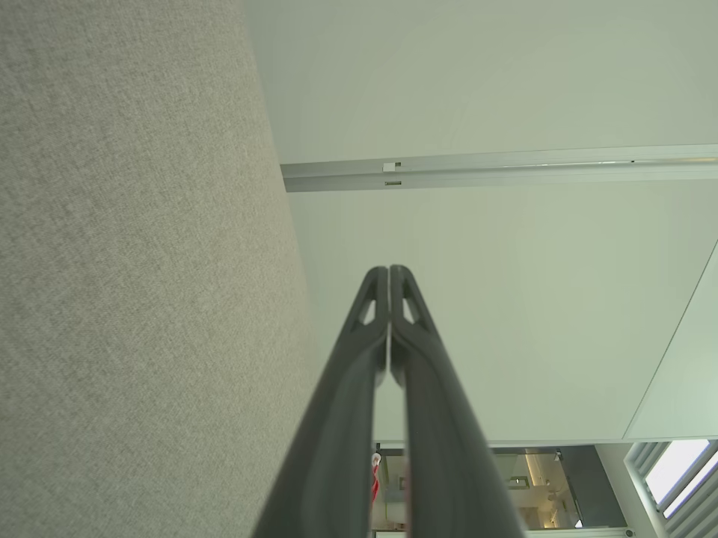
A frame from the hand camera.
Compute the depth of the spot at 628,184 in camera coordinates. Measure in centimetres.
73.4 centimetres

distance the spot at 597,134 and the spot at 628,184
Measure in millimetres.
148 millimetres

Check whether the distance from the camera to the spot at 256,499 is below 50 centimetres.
Yes

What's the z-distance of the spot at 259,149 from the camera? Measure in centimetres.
36.0 centimetres

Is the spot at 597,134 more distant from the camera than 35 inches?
No

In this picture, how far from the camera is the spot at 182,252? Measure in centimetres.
23.3 centimetres

